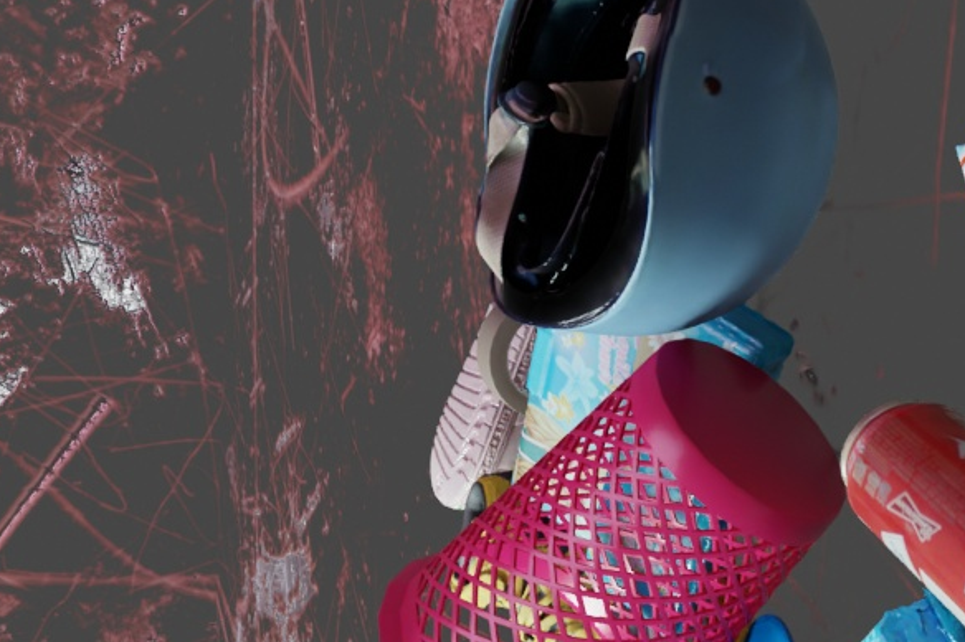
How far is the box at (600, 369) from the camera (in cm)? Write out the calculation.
Opposite edges: (516, 442), (791, 333)
Real size ≈ 18.5 cm
Size in the image = sqrt((791 - 516)^2 + (442 - 333)^2) = 296 px
Focal length ≈ 1520 px
Depth = focal length * real size / size in the image = 1520 * 18.5 / 296 = 95.0 cm
